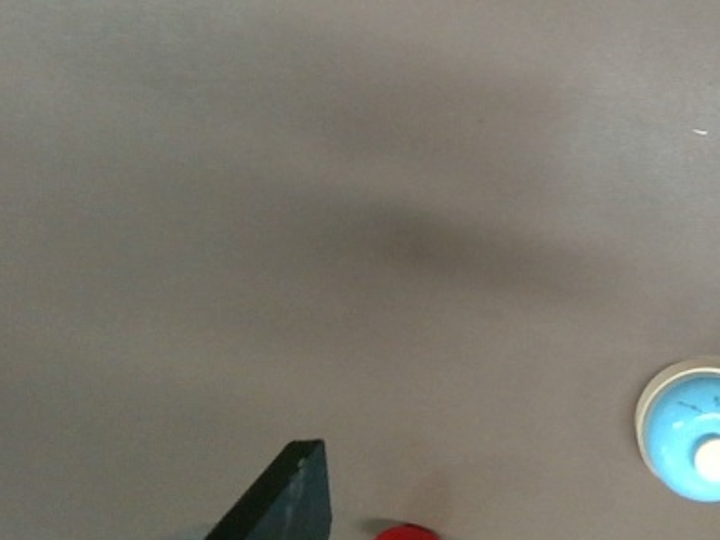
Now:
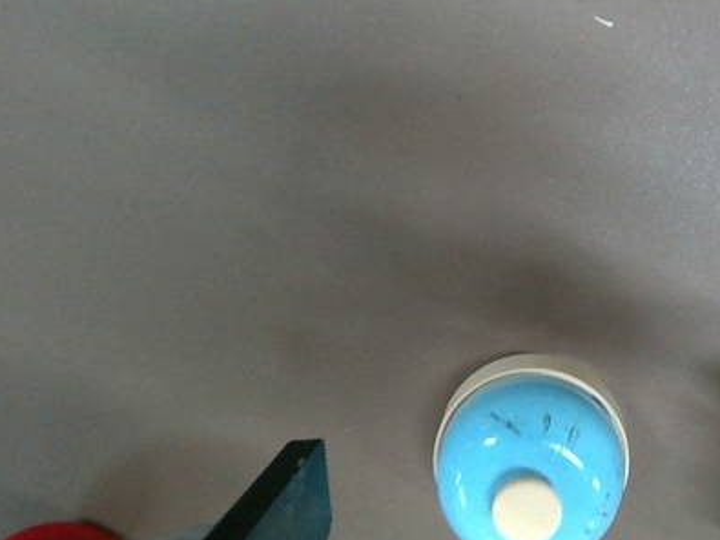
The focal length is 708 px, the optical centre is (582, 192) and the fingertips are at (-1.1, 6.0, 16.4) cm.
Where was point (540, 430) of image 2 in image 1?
[714, 407]
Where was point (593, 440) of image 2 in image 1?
out of view
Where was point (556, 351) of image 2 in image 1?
[705, 354]
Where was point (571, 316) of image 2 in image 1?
[708, 329]
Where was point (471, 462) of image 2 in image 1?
[672, 435]
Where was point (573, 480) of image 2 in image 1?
out of view
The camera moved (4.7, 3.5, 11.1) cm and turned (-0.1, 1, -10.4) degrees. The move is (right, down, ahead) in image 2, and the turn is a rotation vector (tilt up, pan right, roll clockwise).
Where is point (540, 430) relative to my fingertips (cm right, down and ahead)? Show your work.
Same point in image 1: (714, 407)
Lens distortion: small
With the camera's turn undone = (714, 407) rotated by (0.1, -1, 10.4) degrees = (661, 424)
Parallax in x = 661 - 540 = 121 px
Pixels from centre = 661 - 582 = 79 px
Depth = (focal length * move right - pixels from centre * move ahead) / parallax = (708 * 4.7 - 79 * 11.1) / 121 = (3327.6 - 876.9) / 121 = 2450.7 / 121 = 20.3 cm
Right of the camera = (x - centre x) * depth / focal length = (540 - 582) * 20.3 / 708 = -1.2 cm
Down from the camera = (y - centre y) * depth / focal length = (430 - 192) * 20.3 / 708 = 6.8 cm
From the fingertips = (right, down, depth) - fingertips = (-1.2, 6.8, 20.3) - (-1.1, 6.0, 16.4) = (-0.1, 0.8, 3.9) cm
Would closing now pinch that exact spot? no
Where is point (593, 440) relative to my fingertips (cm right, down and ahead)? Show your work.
Same point in image 1: out of view, so can't triangulate
Depth by eye: about 20.9 cm
Right of the camera = (x - centre x) * depth / focal length = (593 - 582) * 20.9 / 708 = 0.3 cm
Down from the camera = (y - centre y) * depth / focal length = (440 - 192) * 20.9 / 708 = 7.3 cm
From the fingertips = (right, down, depth) - fingertips = (0.3, 7.3, 20.9) - (-1.1, 6.0, 16.4) = (1.4, 1.3, 4.5) cm
Would closing now pinch that exact spot? no
